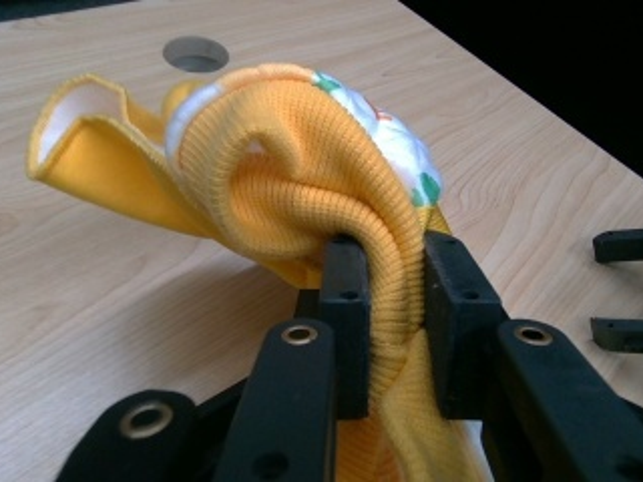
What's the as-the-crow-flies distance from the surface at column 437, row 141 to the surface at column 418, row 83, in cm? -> 7.6 centimetres
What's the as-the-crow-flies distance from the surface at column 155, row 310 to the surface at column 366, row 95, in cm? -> 24.1 centimetres
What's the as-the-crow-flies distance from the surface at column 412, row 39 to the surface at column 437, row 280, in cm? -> 41.0 centimetres
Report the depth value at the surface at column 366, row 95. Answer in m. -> 0.361 metres
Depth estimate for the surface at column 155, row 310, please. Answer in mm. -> 223 millimetres
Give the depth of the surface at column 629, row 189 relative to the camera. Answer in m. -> 0.354 metres
